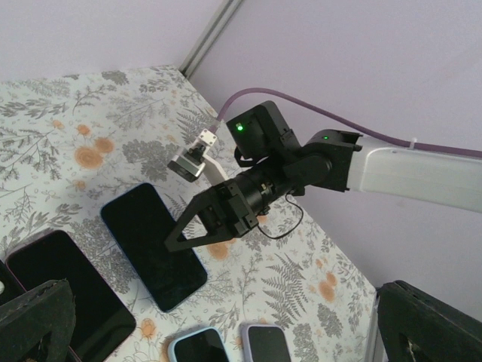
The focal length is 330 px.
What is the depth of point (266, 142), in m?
0.42
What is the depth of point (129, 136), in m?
0.55
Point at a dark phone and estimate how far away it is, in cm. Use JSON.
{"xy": [135, 215], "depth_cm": 37.9}
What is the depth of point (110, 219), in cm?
36.6
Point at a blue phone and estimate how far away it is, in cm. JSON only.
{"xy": [198, 346], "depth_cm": 39.4}
